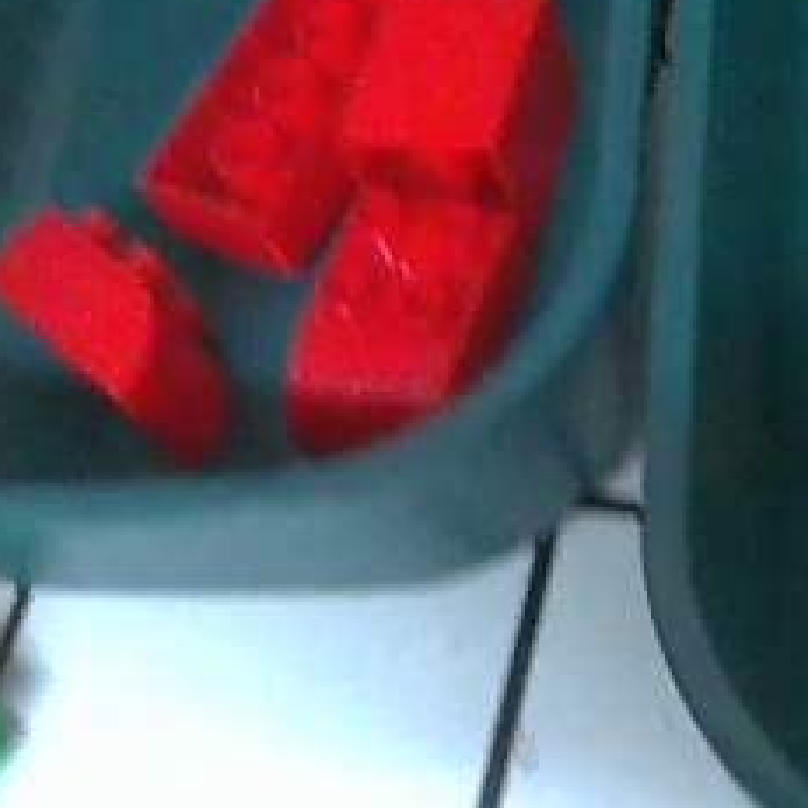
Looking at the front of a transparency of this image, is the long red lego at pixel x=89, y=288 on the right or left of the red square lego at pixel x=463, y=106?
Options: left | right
left
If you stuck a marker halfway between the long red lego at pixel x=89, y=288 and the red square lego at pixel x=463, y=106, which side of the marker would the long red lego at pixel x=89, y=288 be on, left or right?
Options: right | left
left
